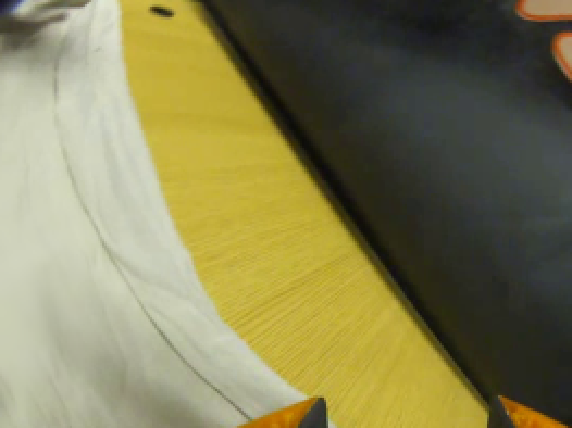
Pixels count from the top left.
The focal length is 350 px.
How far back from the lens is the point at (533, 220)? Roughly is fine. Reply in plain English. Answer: From the lens, the point at (533, 220) is about 12 inches away.
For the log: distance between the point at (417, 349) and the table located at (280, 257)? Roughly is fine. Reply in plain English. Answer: The vector from the point at (417, 349) to the table located at (280, 257) has a length of 9 inches.
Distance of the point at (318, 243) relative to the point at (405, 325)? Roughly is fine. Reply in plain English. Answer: Between the point at (405, 325) and the point at (318, 243), the distance is 6 inches.
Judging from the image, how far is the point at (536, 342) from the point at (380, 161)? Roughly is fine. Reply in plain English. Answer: As the crow flies, the point at (536, 342) to the point at (380, 161) is 13 inches.
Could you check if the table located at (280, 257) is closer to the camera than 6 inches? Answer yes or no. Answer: no
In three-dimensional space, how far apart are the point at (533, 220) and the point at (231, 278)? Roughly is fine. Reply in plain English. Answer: The distance from the point at (533, 220) to the point at (231, 278) is 12 inches.
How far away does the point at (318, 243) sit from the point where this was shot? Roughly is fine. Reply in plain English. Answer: The range from the camera to the point at (318, 243) is 15 inches.
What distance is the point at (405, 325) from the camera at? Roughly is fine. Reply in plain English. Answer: In camera coordinates, the point at (405, 325) has a depth of 15 inches.
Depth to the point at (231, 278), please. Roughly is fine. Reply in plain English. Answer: From the look of it, the point at (231, 278) is 10 inches from the camera.
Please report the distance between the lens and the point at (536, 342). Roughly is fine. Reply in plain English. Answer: From where the picture was taken, the point at (536, 342) is about 12 inches away.
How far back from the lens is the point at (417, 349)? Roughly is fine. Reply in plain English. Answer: The distance between the lens and the point at (417, 349) is 14 inches.
